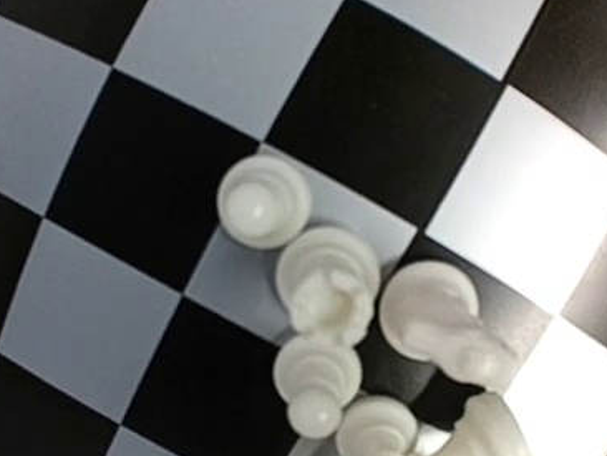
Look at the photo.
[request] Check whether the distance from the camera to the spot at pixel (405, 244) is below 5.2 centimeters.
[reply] No
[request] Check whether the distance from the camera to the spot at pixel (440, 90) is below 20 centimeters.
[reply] Yes
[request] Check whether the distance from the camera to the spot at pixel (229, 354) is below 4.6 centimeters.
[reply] No
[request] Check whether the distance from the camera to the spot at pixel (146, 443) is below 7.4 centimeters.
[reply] No
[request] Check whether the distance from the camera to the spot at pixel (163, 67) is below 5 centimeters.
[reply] No
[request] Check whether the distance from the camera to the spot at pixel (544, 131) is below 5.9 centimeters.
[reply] No
